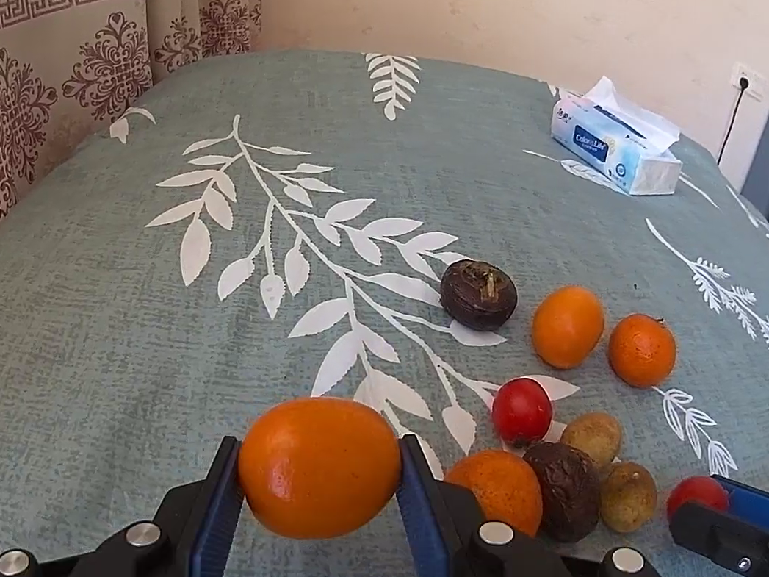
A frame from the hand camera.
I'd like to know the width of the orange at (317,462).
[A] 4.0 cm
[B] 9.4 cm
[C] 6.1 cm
[A] 4.0 cm

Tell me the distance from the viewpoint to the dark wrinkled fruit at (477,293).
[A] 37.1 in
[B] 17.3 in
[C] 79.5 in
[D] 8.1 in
[D] 8.1 in

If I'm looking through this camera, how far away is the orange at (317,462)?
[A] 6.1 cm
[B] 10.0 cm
[B] 10.0 cm

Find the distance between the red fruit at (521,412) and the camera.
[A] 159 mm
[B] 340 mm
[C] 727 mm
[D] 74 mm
[A] 159 mm

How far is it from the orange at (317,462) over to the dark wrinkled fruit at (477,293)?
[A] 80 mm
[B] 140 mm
[B] 140 mm

